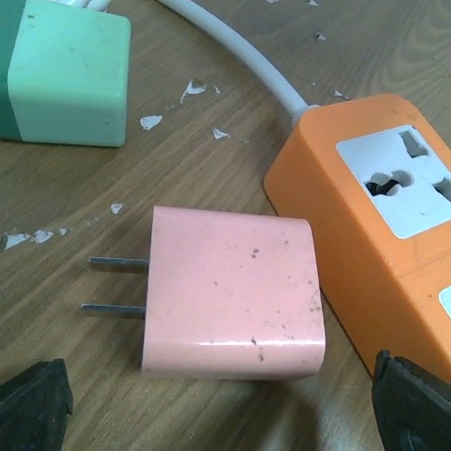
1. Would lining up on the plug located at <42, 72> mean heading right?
No
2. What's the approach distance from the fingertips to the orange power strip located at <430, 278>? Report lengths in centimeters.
1.5 centimeters
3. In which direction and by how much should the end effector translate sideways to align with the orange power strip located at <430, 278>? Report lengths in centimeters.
5.3 centimeters right
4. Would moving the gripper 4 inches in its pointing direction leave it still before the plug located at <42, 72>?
No
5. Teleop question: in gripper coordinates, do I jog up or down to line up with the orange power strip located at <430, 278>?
Up
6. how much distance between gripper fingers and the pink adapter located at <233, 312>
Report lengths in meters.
0.019 meters
